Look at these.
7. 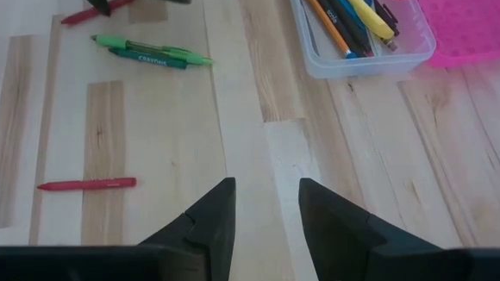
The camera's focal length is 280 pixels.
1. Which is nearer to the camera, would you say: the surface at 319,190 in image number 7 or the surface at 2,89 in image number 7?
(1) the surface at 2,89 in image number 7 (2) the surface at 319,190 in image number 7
(2)
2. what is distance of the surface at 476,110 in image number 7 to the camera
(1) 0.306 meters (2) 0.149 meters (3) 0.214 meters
(1)
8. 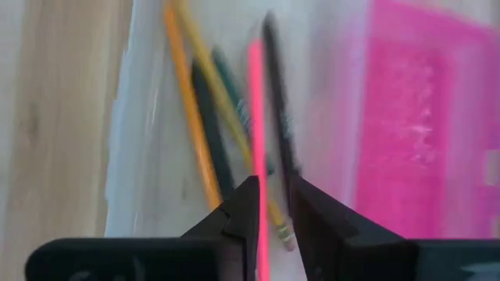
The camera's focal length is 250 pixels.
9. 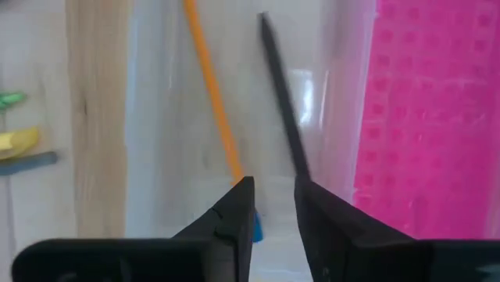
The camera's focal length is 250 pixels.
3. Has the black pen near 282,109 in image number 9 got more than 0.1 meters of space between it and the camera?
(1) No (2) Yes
(2)
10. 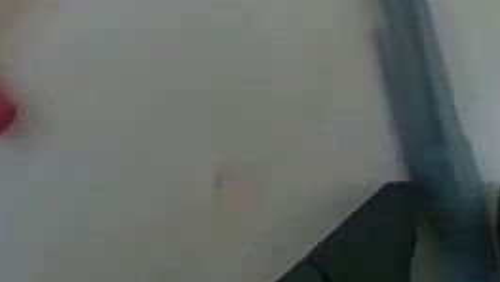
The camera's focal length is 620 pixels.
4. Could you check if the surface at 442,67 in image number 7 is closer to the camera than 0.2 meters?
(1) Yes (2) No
(2)
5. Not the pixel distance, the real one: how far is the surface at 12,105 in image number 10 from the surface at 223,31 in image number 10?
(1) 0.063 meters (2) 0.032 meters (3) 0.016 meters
(2)
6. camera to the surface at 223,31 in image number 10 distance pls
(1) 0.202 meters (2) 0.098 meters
(2)
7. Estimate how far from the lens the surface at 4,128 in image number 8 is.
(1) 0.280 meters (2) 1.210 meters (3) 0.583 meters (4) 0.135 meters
(4)
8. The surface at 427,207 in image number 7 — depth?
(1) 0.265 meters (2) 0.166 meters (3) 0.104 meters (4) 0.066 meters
(1)
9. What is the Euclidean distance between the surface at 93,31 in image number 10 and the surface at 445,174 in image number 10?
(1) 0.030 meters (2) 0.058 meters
(2)
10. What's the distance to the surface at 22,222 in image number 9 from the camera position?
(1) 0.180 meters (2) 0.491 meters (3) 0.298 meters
(1)
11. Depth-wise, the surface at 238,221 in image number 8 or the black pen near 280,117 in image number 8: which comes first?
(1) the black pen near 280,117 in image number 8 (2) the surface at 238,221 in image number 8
(2)
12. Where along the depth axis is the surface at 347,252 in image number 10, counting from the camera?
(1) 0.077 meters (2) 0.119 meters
(1)
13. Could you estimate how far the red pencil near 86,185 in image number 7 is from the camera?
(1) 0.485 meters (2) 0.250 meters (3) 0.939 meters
(2)
